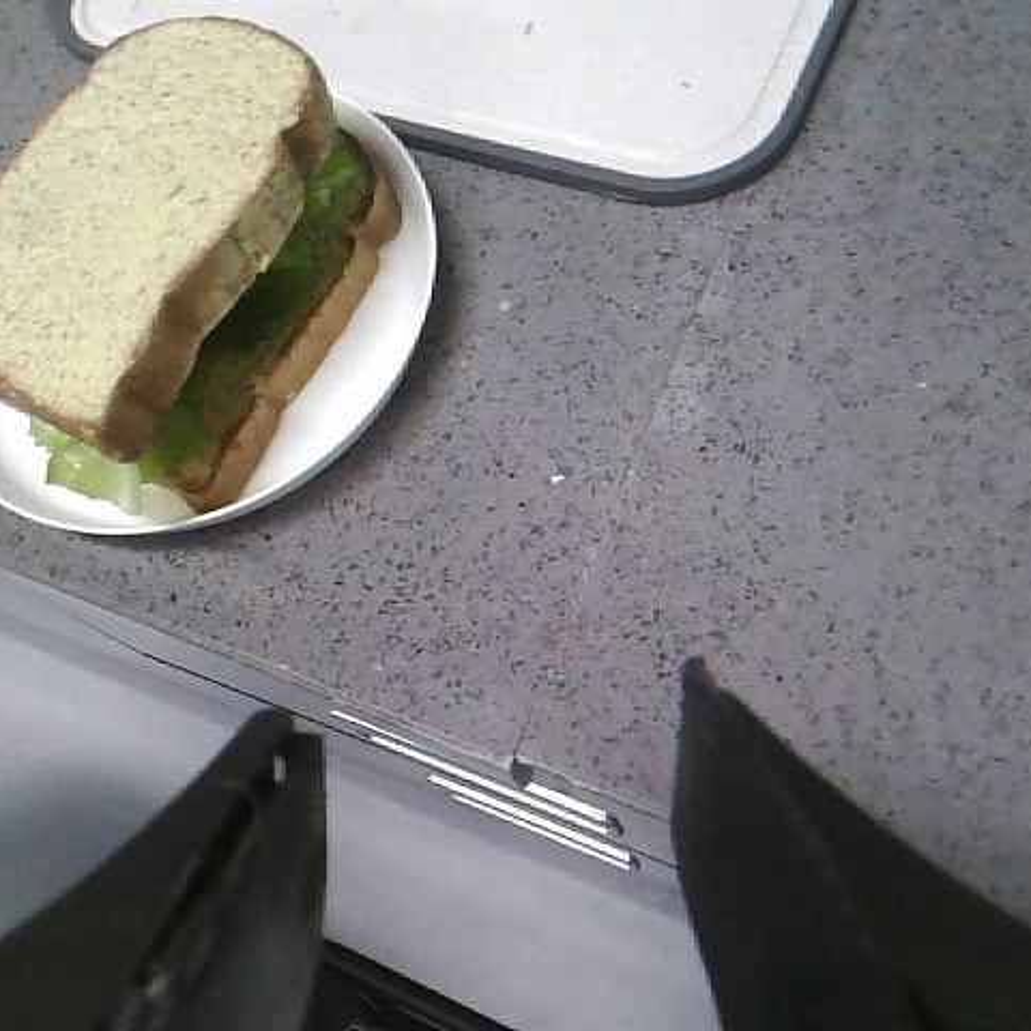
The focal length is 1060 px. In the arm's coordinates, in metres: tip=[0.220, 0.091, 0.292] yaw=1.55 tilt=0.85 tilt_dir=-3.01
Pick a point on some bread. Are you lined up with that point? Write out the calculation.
Bread: at (123, 230)
Spot straight below the gripper: (624, 927)
Offset right in the image ≈ -0.128 m
Offset up in the image ≈ 0.189 m
Image right, in the arm's axes = (cos(yaw), sin(yaw)) = (cos(1.55), sin(1.55)) = (0.021, 1.000)
Image up, in the arm's axes = (-sin(yaw), cos(yaw)) = (-1.000, 0.021)
Move = offset right × image right + offset up × image up = -0.128 × (0.021, 1.000) + 0.189 × (-1.000, 0.021) = (-0.192, -0.124) m
Target = tip + move = (0.220, 0.091) + (-0.192, -0.124) = (0.028, -0.033) m
Length of the move = √((-0.192)² + (-0.124)²) = 0.229 m
Lined up (within 0.02 m)? 0.229 ≥ 0.02, so no
